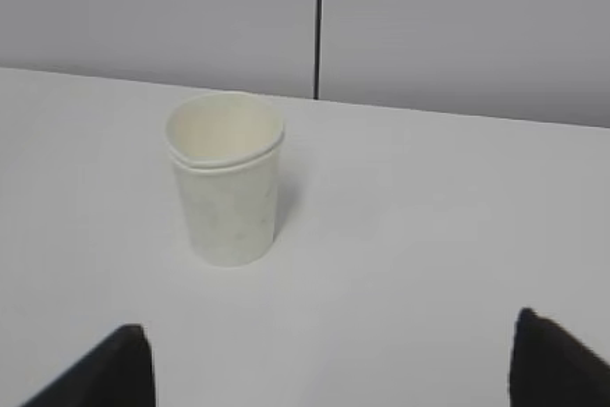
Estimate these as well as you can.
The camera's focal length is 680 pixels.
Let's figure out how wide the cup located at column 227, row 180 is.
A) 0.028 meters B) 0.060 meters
B
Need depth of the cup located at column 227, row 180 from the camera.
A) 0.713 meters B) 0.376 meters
B
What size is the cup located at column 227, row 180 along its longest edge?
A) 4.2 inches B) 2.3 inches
A
